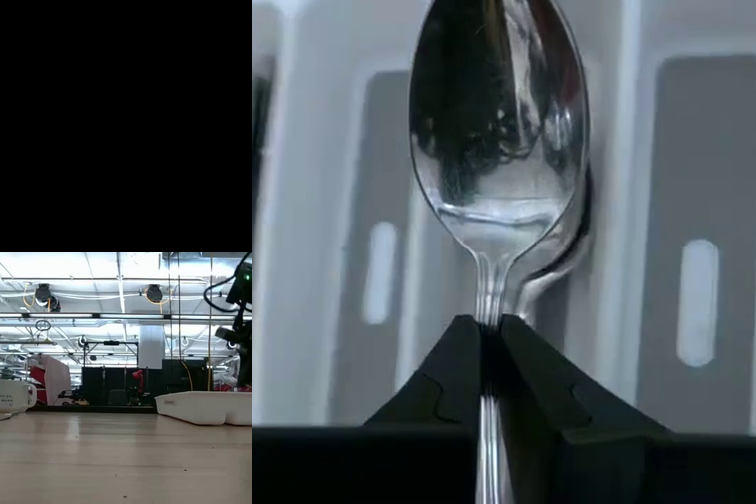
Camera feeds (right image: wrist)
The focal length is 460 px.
How far back from the lens is the shiny spoon near (500,112) in centimeters? Round it. Answer in JSON.
Answer: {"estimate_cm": 11}
In three-dimensional space, how far apart are pixel (371,369) and the shiny spoon near (500,112) in centimeters? Round it. Answer in JSON.
Answer: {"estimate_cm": 12}
Between pixel (326,27) and pixel (537,120), what's the distance in centimeters? Round it. Answer in JSON.
Answer: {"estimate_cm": 11}
